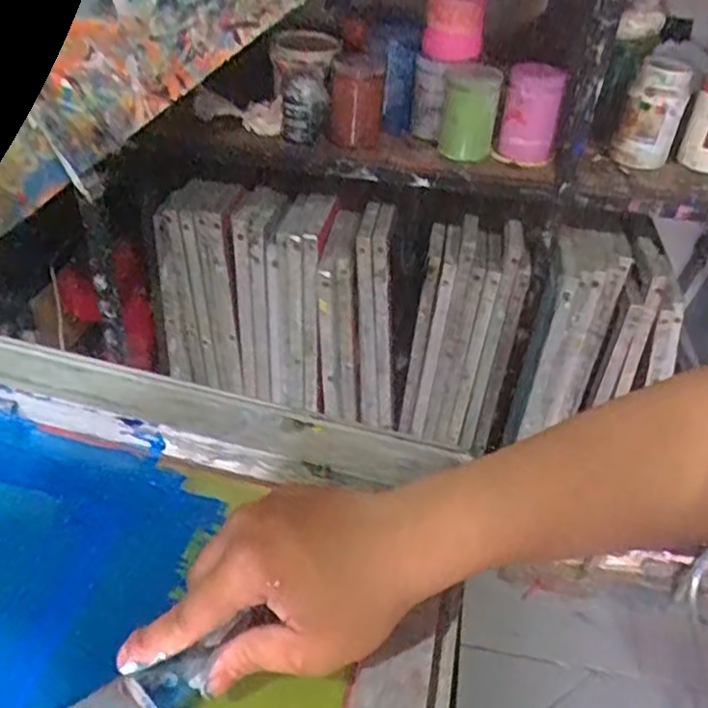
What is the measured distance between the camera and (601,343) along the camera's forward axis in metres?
1.29

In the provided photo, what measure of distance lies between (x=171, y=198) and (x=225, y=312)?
237mm

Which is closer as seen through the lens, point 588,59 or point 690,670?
point 588,59

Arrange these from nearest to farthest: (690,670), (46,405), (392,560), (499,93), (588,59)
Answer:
1. (392,560)
2. (46,405)
3. (588,59)
4. (499,93)
5. (690,670)

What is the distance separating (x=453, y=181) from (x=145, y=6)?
21.58 inches

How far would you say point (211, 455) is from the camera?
0.40 metres

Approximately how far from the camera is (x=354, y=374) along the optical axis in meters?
1.40

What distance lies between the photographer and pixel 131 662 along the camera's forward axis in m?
0.29

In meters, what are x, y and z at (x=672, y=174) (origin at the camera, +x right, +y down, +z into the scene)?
(0.565, -0.319, 1.256)

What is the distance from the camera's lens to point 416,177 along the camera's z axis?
3.944 ft

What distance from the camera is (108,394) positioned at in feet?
1.32

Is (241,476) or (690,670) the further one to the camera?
(690,670)

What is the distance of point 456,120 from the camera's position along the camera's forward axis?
1.23 meters

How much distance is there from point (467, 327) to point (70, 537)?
1065 millimetres

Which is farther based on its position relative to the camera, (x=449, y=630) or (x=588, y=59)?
(x=588, y=59)

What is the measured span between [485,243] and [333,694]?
40.53 inches

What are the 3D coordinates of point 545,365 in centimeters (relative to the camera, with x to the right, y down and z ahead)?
(34.2, 2.0, 126.5)

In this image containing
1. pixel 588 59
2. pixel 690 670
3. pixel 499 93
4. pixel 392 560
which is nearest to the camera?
pixel 392 560

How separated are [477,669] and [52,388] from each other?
1137 mm

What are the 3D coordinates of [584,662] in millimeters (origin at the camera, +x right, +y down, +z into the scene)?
(427, 573, 1316)

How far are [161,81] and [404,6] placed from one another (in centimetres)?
45.4

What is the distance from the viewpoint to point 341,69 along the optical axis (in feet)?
3.85

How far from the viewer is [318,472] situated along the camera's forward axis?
1.266ft
